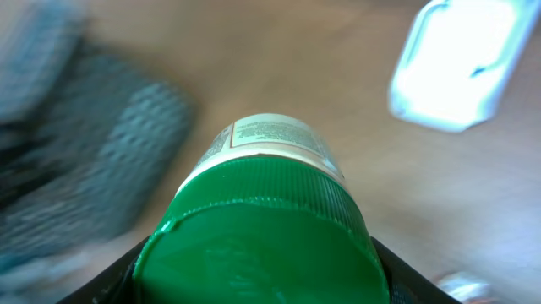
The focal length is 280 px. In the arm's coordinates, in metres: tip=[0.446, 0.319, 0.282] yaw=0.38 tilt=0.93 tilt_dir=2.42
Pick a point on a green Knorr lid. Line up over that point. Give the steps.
Green Knorr lid: at (259, 240)
Spot straight below the gripper: (267, 251)
Error right in the image ≈ 0.019 m, ignoring height (the point only appears left of the landing spot because of the viewpoint)
Error up in the image ≈ 0.002 m
Image right, in the arm's axes = (cos(yaw), sin(yaw)) = (cos(0.38), sin(0.38)) = (0.929, 0.371)
Image up, in the arm's axes = (-sin(yaw), cos(yaw)) = (-0.371, 0.929)
Move = error right × image right + error up × image up = 0.019 × (0.929, 0.371) + 0.002 × (-0.371, 0.929) = (0.017, 0.009) m
New position = tip + move = (0.446, 0.319) + (0.017, 0.009) = (0.463, 0.328) m
Distance to move = √(0.017² + 0.009²) = 0.019 m
Already lined up (within 0.02 m)? 0.019 < 0.02, so yes
